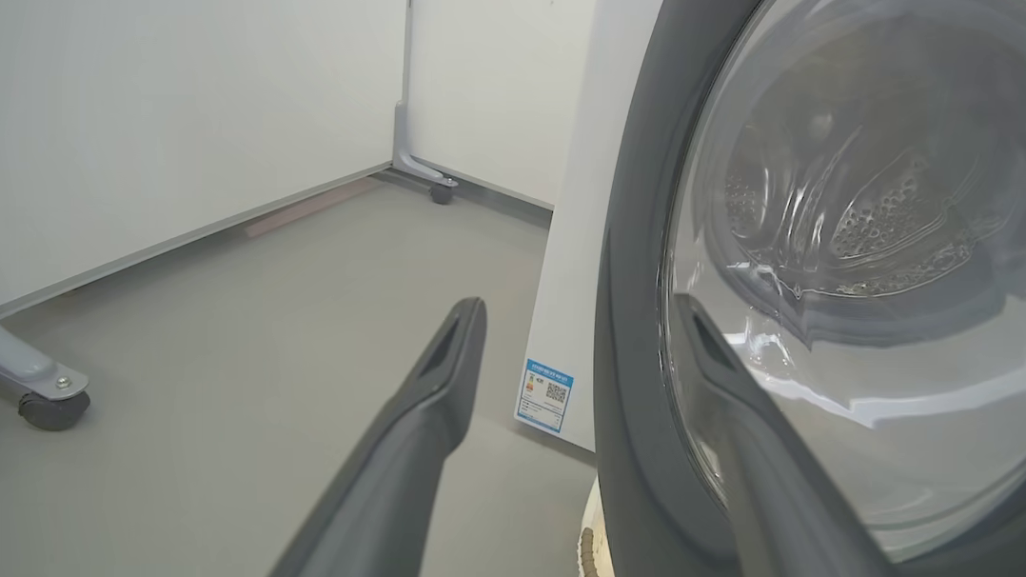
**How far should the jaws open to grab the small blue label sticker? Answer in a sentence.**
I'd put it at 0.059 m.

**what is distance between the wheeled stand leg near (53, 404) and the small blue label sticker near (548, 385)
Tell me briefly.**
~0.541 m

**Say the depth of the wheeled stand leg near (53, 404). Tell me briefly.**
Close to 0.476 m.

